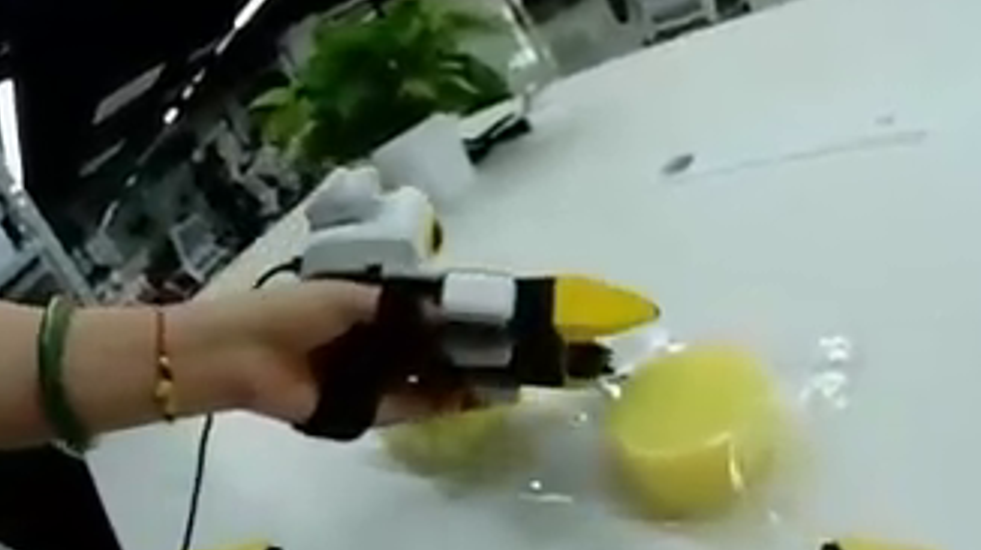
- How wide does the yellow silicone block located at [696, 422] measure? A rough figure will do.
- about 7 centimetres
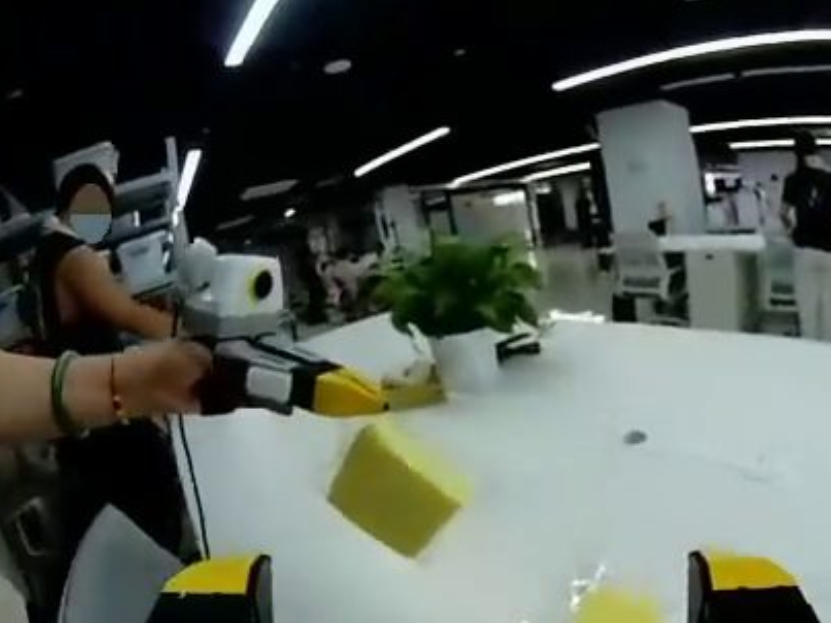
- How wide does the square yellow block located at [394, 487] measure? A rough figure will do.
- about 9 centimetres
